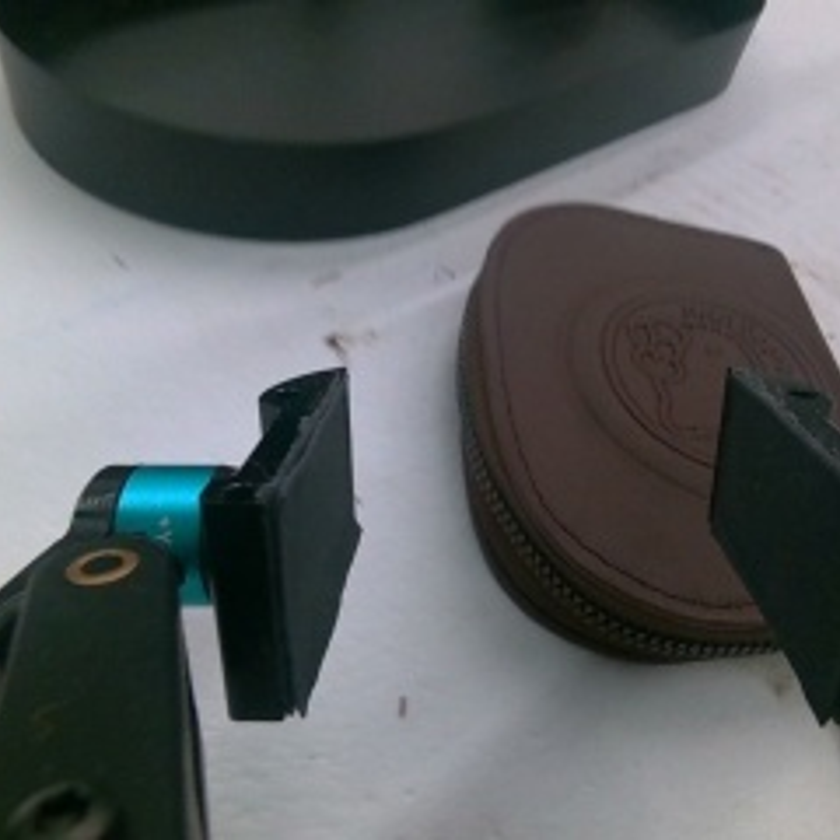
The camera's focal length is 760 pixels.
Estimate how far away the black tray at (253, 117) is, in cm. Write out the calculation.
Real size ≈ 19.8 cm
Edge pixels: (19, 119), (652, 119)
Size in pixels = 652 - 19 = 633 px
Depth = focal length × real size / size in pixels = 760 × 19.8 / 633 = 23.8 cm
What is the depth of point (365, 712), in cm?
12.9
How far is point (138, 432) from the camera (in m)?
0.156
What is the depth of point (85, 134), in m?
0.184
